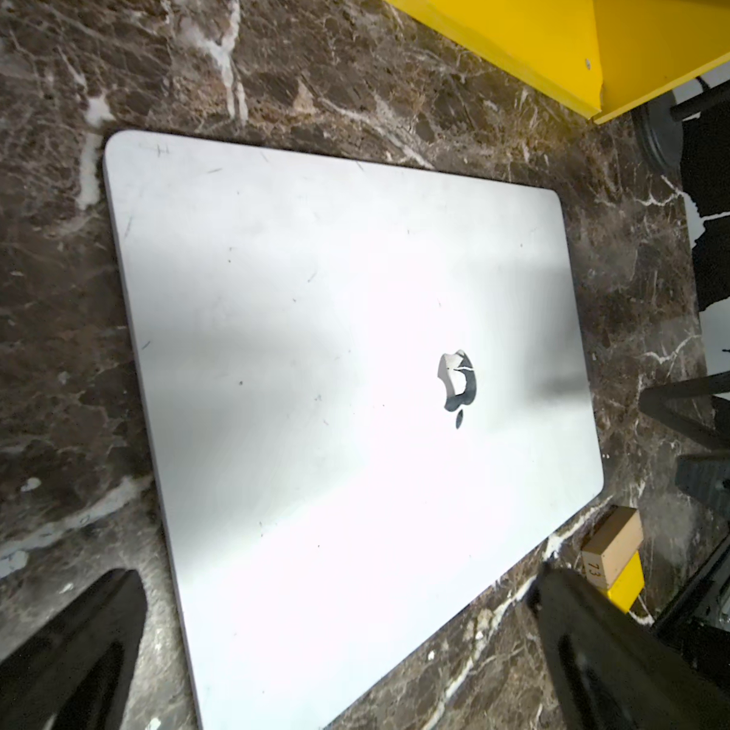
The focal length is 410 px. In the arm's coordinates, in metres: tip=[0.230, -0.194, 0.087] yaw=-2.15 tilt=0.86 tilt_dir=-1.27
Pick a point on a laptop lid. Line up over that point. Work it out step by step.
Laptop lid: at (320, 328)
Where the gripper would land: (230, 528)
Gap right in the image: about 0.037 m
Gap up in the image: about 0.072 m
Image right, in the arm's axes = (cos(yaw), sin(yaw)) = (cos(-2.15), sin(-2.15)) = (-0.547, -0.837)
Image up, in the arm's axes = (-sin(yaw), cos(yaw)) = (0.837, -0.547)
Move = gap right * image right + gap up * image up = 0.037 * (-0.547, -0.837) + 0.072 * (0.837, -0.547) = (0.040, -0.070) m
Target = tip + move = (0.230, -0.194) + (0.040, -0.070) = (0.270, -0.264) m
Length of the move = sqrt(0.040^2 + (-0.070)^2) = 0.081 m
Lined up to begin with (within 0.02 m)? 0.081 >= 0.02, so no
